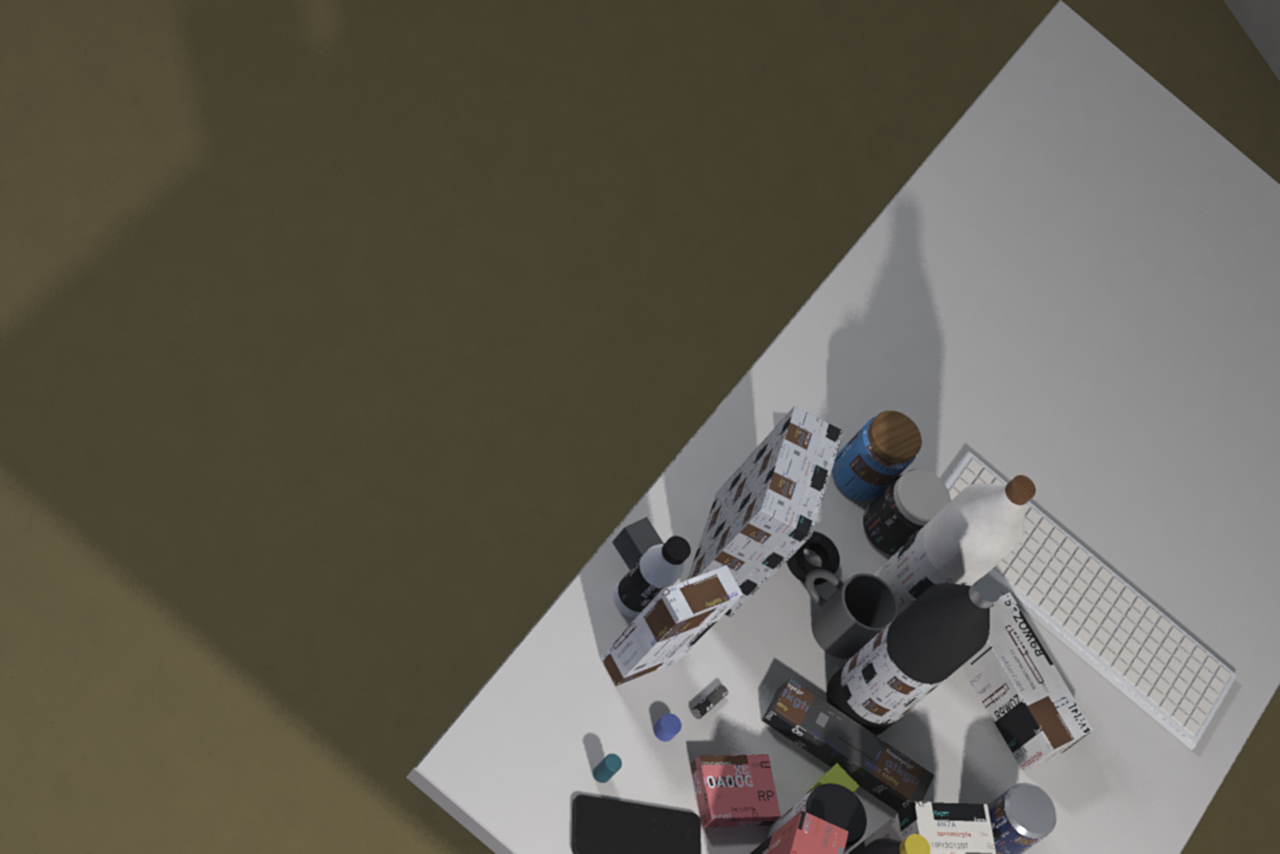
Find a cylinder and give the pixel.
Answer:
(607, 768)

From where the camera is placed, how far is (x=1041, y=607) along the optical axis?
3466mm

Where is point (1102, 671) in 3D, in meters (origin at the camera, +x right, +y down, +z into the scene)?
(0.561, 0.296, 3.465)

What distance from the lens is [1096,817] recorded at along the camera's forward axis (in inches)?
132.67

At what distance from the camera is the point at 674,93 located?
486.4cm

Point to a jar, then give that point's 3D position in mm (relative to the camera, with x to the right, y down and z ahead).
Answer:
[876, 455], at (279, 34, 3375)

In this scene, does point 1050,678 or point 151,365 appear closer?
point 1050,678

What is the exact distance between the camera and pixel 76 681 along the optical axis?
12.906ft

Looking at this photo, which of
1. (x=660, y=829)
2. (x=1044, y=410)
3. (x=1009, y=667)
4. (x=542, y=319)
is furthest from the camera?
(x=542, y=319)

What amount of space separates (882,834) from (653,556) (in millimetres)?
396

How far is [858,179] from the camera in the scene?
4.93 metres

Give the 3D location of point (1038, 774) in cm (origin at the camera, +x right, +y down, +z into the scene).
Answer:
(46.9, 40.9, 336.7)

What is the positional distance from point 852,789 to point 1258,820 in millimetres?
1609

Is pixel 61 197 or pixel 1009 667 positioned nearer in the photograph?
pixel 1009 667

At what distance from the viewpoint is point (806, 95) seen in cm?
498.0

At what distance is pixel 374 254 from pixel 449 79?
38.8cm

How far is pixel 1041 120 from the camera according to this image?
3.88 metres

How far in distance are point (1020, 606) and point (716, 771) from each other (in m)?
0.51

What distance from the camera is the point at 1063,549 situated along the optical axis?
352.4 cm
